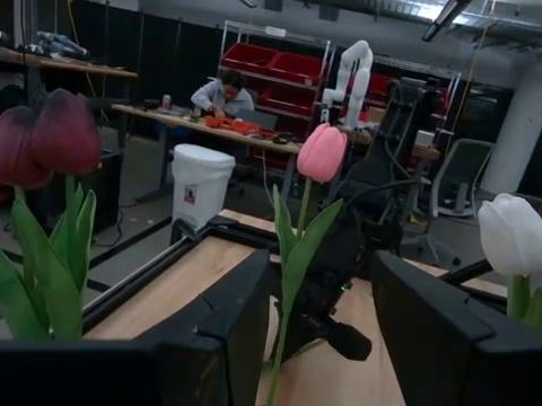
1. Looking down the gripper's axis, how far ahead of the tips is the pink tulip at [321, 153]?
approx. 18.8 centimeters
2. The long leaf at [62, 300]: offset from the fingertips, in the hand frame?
left: 13.9 centimeters; down: 6.3 centimeters; forward: 7.6 centimeters
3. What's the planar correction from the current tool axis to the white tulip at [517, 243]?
right: 11.6 centimeters; down: 3.3 centimeters
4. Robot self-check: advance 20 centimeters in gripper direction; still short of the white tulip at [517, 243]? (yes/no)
no
